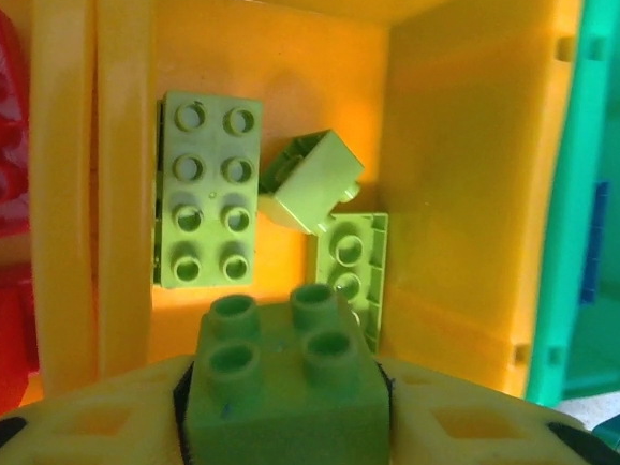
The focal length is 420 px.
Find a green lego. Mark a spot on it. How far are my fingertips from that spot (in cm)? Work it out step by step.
Where the fingertips would meet: pixel (284, 376), depth ≈ 9.3 cm
Green lego: pixel (290, 403), depth ≈ 6.7 cm
Ahead = object depth - fingertip depth = 6.7 - 9.3 = -2.6 cm
Right of the fingertips ≈ 0.1 cm
Down from the fingertips ≈ -0.5 cm
Straight-line distance = √(ahead² + right² + down²) = √((-2.6)² + 0.1² + (-0.5)²) = 2.6 cm
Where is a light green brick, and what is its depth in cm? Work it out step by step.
Location: (347, 253)
Edges: (308, 277), (383, 283)
Size in the image = √((383 - 308)² + (283 - 277)²) = 75 px
Physical size ≈ 3.3 cm
Depth = focal length × physical size / size in the image = 420 × 3.3 / 75 = 18.5 cm
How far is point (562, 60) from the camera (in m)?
0.111
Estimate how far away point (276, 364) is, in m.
0.075
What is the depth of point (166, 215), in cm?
13.2
